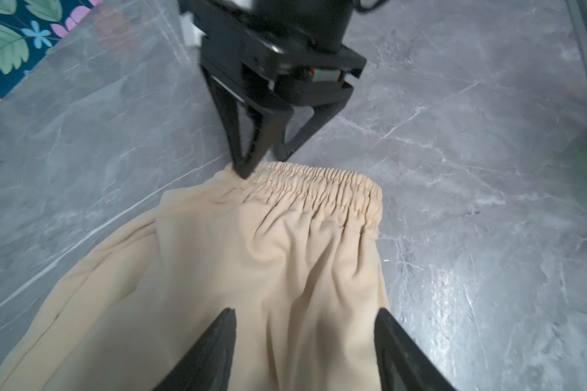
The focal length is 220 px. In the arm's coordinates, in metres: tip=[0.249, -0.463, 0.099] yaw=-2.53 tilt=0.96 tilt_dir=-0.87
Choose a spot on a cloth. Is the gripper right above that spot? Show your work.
Cloth: at (264, 246)
Where the gripper would land: (313, 322)
Gap right in the image ≈ -0.035 m
Gap up in the image ≈ 0.045 m
Image right, in the arm's axes = (cos(yaw), sin(yaw)) = (cos(-2.53), sin(-2.53)) = (-0.819, -0.574)
Image up, in the arm's axes = (-sin(yaw), cos(yaw)) = (0.574, -0.819)
Move = gap right × image right + gap up × image up = -0.035 × (-0.819, -0.574) + 0.045 × (0.574, -0.819) = (0.054, -0.017) m
New position = tip + move = (0.249, -0.463) + (0.054, -0.017) = (0.303, -0.480) m
Distance to move = √(0.054² + (-0.017)²) = 0.057 m
Lined up (within 0.02 m)? 0.057 ≥ 0.02, so no
